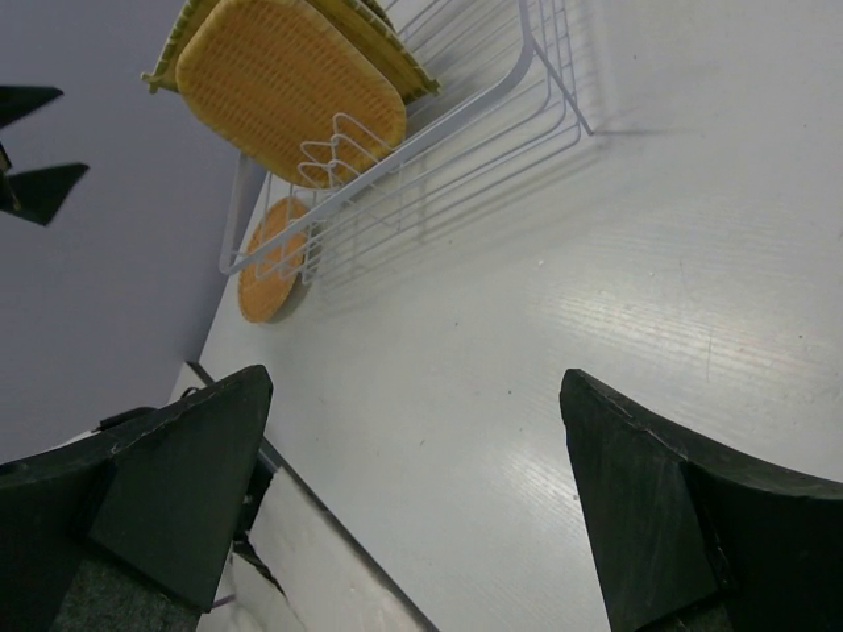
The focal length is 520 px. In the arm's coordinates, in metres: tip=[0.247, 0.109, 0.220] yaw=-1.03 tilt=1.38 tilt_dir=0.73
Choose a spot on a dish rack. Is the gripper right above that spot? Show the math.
Dish rack: at (505, 112)
Going straight down, the gripper lands at: (688, 458)
Offset right in the picture ≈ -0.093 m
Offset up in the picture ≈ 0.307 m
Picture right, in the arm's axes = (cos(yaw), sin(yaw)) = (cos(-1.03), sin(-1.03)) = (0.515, -0.857)
Picture up, in the arm's axes = (-sin(yaw), cos(yaw)) = (0.857, 0.515)
Move = offset right · picture right + offset up · picture up = -0.093 · (0.515, -0.857) + 0.307 · (0.857, 0.515) = (0.215, 0.238) m
Target = tip + move = (0.247, 0.109) + (0.215, 0.238) = (0.462, 0.347) m
Distance to move = √(0.215² + 0.238²) = 0.321 m
Lined up (within 0.02 m)? 0.321 ≥ 0.02, so no
